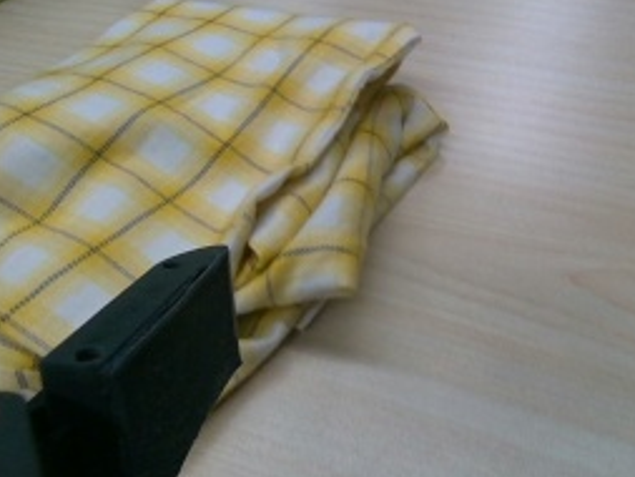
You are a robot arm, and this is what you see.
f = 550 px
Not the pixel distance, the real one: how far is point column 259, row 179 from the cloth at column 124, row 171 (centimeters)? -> Approximately 4.5 centimeters
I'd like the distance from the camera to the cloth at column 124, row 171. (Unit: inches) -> Approximately 7.7 inches
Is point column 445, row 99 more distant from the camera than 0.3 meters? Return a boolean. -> False
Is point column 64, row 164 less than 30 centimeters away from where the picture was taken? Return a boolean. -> True
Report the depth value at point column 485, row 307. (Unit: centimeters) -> Approximately 17.3 centimeters
